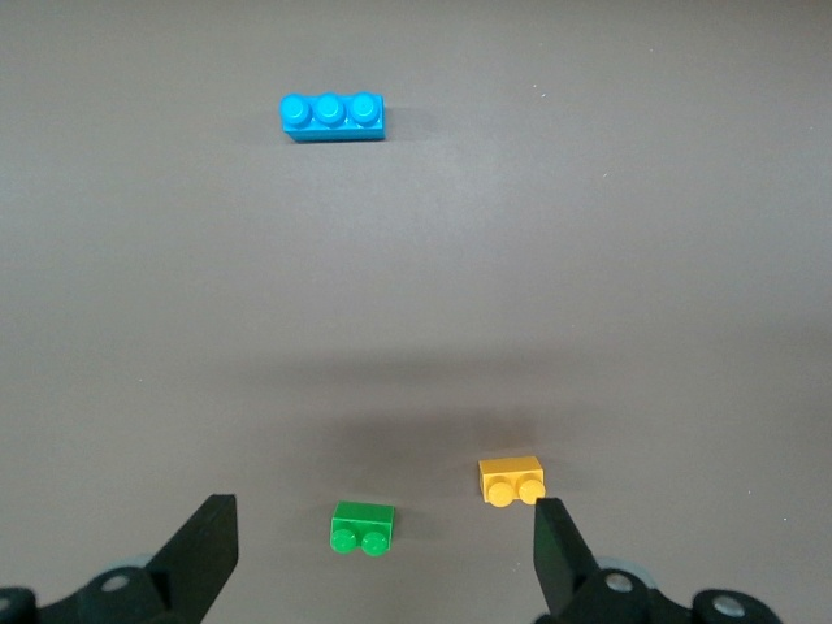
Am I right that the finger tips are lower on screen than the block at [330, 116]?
yes

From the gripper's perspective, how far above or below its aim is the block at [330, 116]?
8.7 in up

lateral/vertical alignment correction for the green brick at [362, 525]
2.0 in to the left and 7.2 in down

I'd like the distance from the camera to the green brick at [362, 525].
20.3 in

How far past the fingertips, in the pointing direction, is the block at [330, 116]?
12.6 in

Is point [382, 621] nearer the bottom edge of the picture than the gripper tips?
yes

